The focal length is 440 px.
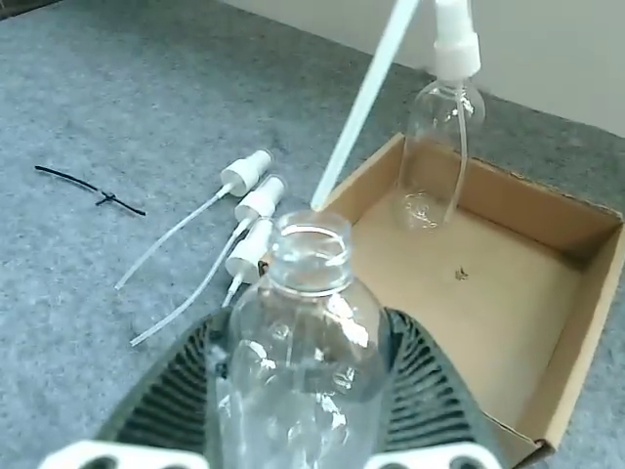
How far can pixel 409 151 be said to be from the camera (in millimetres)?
274

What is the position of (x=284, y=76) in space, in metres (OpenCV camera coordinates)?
(-0.039, -0.157, 0.437)

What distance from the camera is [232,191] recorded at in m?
0.310

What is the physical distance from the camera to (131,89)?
0.413 meters

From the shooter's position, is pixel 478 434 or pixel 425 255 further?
pixel 425 255

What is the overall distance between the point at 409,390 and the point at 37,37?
1.885 feet

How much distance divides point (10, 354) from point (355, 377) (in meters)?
0.218

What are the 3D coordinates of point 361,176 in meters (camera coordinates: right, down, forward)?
(0.024, -0.037, 0.274)

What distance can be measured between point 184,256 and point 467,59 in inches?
7.75

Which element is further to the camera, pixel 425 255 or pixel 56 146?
pixel 56 146

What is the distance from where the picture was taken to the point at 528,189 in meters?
0.274

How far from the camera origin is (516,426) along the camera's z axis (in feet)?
0.681

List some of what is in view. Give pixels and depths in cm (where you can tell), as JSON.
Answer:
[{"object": "clear bottle", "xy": [304, 333]}, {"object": "black cable tie", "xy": [96, 191]}, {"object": "cardboard box", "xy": [571, 294], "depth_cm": 26.1}]

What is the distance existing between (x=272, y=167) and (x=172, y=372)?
0.860 feet

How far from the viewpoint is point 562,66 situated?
37.3cm

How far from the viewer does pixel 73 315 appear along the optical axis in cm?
24.7

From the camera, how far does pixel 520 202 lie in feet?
0.925

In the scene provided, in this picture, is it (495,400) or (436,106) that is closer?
(495,400)
